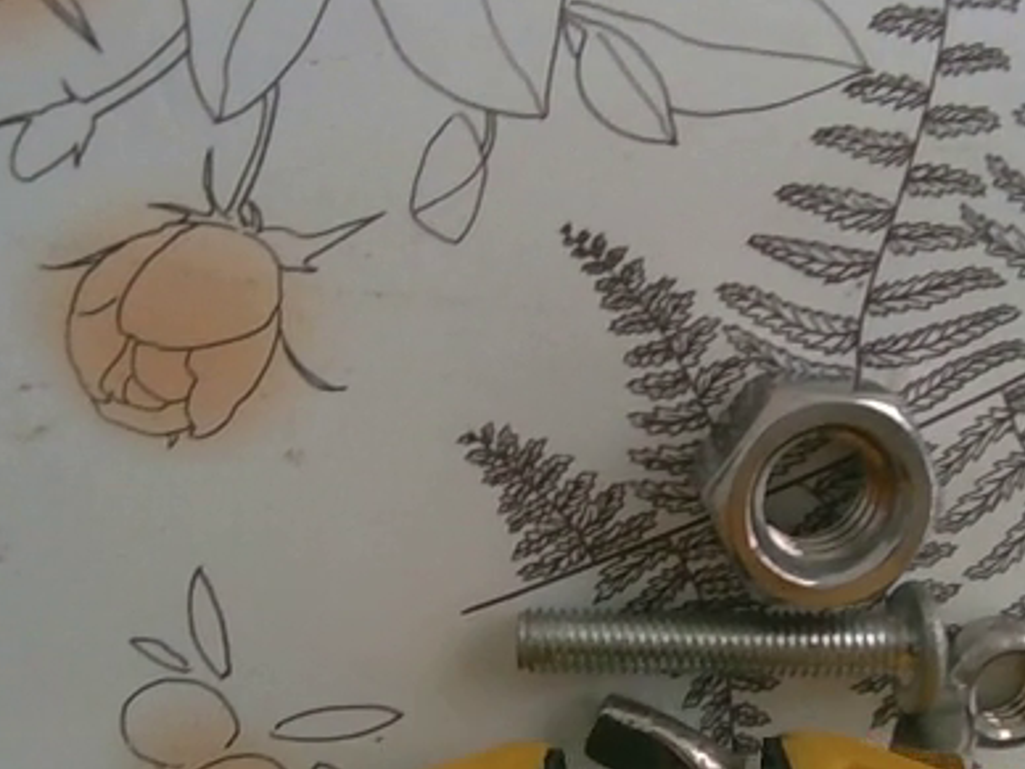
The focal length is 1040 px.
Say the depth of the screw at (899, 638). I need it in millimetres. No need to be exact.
91 mm
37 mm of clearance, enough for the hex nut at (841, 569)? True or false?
True
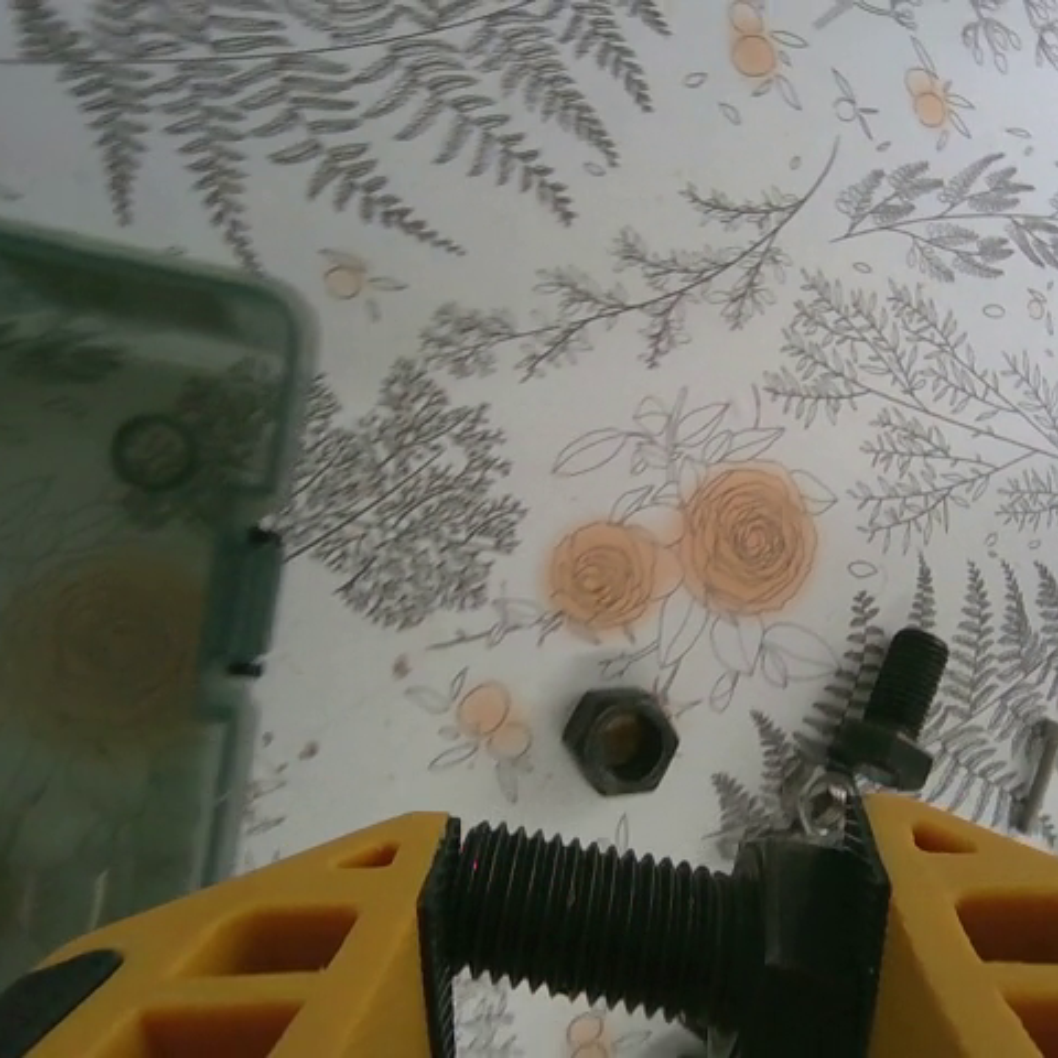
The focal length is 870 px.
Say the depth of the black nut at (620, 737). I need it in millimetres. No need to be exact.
209 mm
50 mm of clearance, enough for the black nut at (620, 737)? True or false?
True
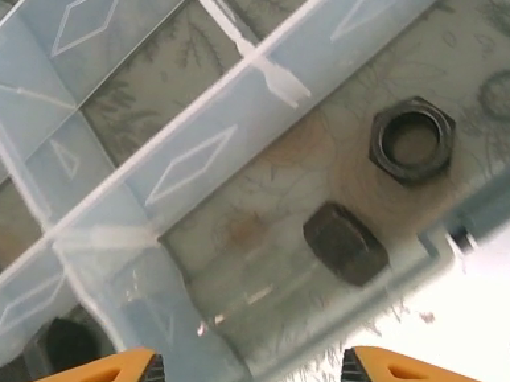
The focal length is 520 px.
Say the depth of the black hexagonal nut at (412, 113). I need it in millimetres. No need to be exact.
151 mm
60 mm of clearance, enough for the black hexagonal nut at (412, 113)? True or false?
True
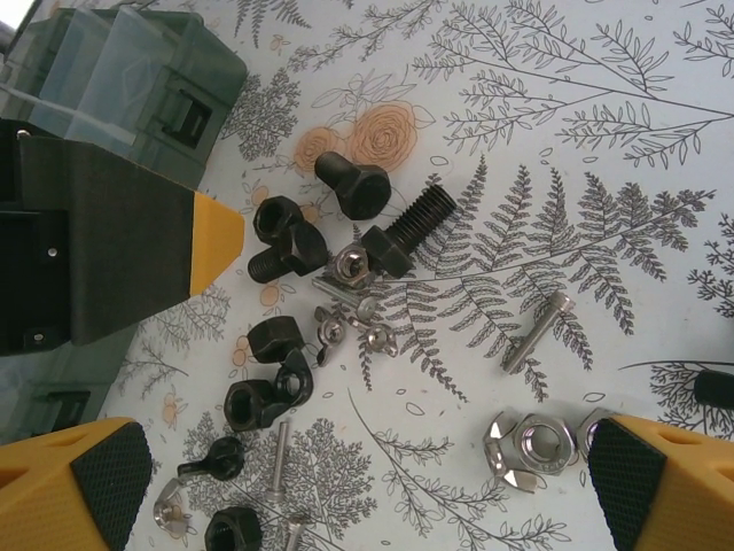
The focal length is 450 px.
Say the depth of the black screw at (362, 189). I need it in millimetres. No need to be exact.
199 mm
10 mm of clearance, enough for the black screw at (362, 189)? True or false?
False
